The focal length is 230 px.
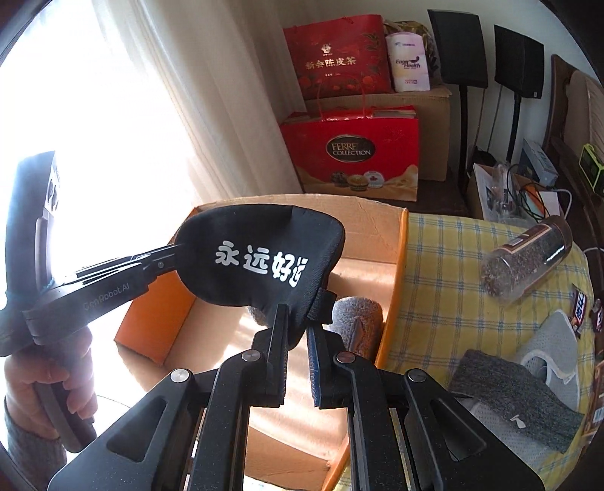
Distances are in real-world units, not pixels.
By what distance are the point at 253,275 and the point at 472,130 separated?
0.964 meters

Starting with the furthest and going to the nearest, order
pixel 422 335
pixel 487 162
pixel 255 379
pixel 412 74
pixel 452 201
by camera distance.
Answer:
pixel 487 162 > pixel 452 201 > pixel 412 74 > pixel 422 335 > pixel 255 379

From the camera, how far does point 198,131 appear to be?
0.309 meters

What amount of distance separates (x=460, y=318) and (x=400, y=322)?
72 mm

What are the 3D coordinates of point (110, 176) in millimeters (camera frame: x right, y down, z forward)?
(-278, -112, 252)

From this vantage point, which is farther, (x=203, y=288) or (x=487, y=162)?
(x=487, y=162)

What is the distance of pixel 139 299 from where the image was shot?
0.252 metres

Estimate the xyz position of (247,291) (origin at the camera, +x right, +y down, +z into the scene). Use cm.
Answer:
(-3.6, 3.0, 16.7)

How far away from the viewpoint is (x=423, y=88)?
0.406 m

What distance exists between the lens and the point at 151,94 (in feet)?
0.720

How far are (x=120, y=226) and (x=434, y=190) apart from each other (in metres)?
0.730

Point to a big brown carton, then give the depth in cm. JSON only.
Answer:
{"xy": [434, 113], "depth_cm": 41.1}

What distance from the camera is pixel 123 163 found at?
0.833ft

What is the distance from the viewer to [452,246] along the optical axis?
254 mm

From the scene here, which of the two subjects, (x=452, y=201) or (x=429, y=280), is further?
(x=452, y=201)

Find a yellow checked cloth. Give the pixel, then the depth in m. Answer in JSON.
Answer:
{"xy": [446, 272], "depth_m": 0.239}

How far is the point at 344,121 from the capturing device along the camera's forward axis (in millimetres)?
440

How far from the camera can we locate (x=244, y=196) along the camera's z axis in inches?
18.11

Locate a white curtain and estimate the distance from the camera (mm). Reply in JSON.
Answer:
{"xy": [196, 113], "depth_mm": 306}

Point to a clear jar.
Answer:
(525, 261)

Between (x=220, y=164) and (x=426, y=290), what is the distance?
0.371 metres
